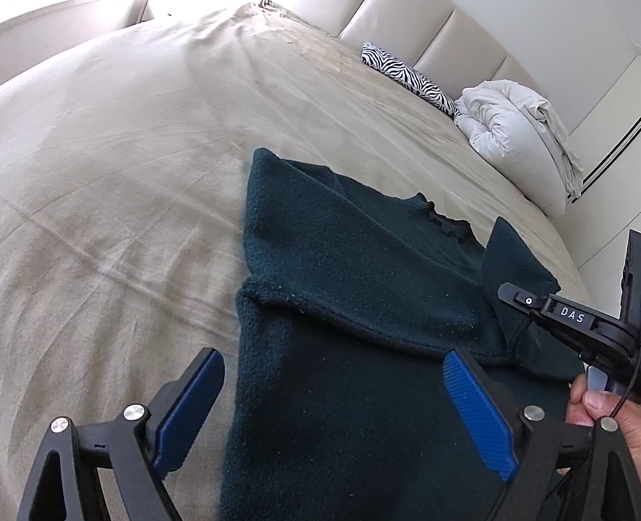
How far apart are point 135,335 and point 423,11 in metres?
1.823

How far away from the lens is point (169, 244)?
0.543 ft

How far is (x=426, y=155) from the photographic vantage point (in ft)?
1.979

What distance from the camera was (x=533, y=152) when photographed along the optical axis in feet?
3.150

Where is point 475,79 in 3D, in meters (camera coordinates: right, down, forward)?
(0.884, -1.056, 1.368)

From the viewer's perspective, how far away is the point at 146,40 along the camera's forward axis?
0.329 metres

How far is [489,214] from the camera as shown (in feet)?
1.895

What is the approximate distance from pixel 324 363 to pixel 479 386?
0.105m

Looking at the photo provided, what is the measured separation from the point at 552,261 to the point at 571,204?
153.0 centimetres

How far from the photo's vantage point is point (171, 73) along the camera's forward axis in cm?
28.9

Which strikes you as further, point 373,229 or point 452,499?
point 373,229

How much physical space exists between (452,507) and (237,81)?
0.510 meters

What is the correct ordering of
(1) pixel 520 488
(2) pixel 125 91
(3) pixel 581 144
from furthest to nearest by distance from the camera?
(3) pixel 581 144 → (2) pixel 125 91 → (1) pixel 520 488

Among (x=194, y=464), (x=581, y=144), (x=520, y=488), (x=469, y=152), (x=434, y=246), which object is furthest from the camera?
(x=581, y=144)

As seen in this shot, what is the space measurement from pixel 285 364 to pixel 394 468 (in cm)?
9.3

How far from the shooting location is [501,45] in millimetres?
1253

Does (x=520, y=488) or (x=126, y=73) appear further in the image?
(x=126, y=73)

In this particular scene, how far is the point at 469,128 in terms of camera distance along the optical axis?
1.181 metres

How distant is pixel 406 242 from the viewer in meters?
0.307

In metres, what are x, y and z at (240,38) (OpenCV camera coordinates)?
(-0.180, -0.487, 0.521)

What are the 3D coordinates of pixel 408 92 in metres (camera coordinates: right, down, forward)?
(0.391, -0.761, 1.189)

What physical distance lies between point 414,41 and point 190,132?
1.613 meters

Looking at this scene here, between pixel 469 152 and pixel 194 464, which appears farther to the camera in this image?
pixel 469 152
